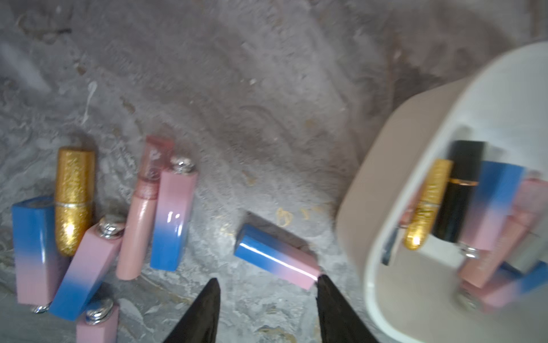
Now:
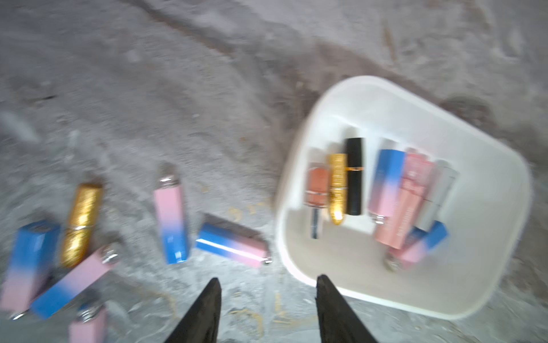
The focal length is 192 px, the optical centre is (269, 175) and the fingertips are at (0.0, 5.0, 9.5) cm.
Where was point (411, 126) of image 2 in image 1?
out of view
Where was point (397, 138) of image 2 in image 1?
[512, 148]
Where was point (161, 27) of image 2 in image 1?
out of view
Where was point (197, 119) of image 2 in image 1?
[255, 87]
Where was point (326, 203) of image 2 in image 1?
[408, 223]
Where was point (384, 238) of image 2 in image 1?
[469, 275]
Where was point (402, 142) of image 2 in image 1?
[517, 154]
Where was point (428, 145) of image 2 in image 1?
out of view
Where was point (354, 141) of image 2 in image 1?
[473, 147]
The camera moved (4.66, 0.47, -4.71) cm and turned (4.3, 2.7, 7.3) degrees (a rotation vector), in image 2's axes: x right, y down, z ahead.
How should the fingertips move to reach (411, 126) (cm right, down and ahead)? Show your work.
Match in image 1: out of view, so can't triangulate
Depth ≈ 19.8 cm
Right of the camera ≈ 14.7 cm
Down from the camera ≈ -4.7 cm
Offset = (right, down, depth) − fingertips = (14.7, -4.7, 19.8) − (0.0, 5.0, 9.5) = (14.7, -9.7, 10.3) cm
If I closed now, would that point be between the fingertips? no
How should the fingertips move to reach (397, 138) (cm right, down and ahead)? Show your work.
Match in image 1: (512, 148)
Lens distortion: small
With the camera's turn undone = (512, 148) rotated by (-4.3, -2.7, -7.3) degrees = (483, 136)
Disparity in x = 483 − 397 = 86 px
Pixels from centre = 483 − 269 = 214 px
Depth = (focal length × move right − pixels from centre × move ahead) / disparity = (192 × 4.66 − 214 × (-4.71)) / 86 = (894.72 − (-1007.94)) / 86 = 1902.66 / 86 = 22.1 cm
Right of the camera ≈ 14.8 cm
Down from the camera ≈ -3.9 cm
Offset = (right, down, depth) − fingertips = (14.8, -3.9, 22.1) − (0.0, 5.0, 9.5) = (14.8, -8.9, 12.6) cm
If I closed now, would that point be between the fingertips? no
